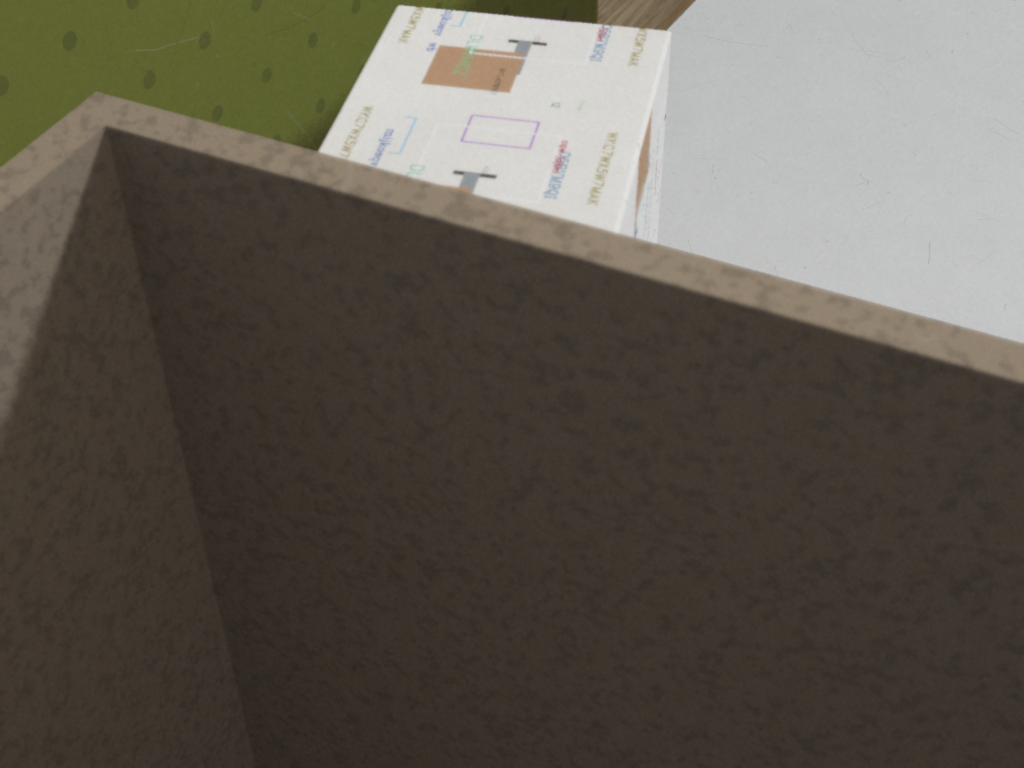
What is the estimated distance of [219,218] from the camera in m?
0.25

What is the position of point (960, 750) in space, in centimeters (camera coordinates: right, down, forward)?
(7.6, 6.2, 25.0)

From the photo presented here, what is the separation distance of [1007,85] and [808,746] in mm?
471

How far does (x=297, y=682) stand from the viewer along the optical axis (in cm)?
33.7

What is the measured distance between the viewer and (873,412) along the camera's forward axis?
0.21 metres

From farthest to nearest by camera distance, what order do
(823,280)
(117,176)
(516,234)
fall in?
(823,280), (117,176), (516,234)

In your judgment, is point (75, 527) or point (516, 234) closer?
point (516, 234)

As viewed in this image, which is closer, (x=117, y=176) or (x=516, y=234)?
(x=516, y=234)

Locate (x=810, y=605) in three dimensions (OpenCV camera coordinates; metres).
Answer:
(0.049, 0.037, 0.244)

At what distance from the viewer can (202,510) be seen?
30.8cm

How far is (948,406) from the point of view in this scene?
205 mm

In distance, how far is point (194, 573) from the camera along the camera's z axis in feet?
1.04

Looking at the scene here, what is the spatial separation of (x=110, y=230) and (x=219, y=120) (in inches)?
25.97

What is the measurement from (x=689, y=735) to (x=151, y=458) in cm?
11.7

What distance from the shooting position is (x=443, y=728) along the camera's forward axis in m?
0.32

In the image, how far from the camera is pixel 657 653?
10.65 inches

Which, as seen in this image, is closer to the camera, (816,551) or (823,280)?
(816,551)

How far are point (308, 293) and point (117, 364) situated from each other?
4.3 cm

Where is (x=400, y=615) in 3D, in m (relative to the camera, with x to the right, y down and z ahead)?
(-0.023, 0.047, 0.300)

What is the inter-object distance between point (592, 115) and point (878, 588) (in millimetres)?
117

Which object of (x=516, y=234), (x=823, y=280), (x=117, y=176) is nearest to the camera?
(x=516, y=234)

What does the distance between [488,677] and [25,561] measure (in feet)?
0.31

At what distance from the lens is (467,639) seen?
0.29 meters
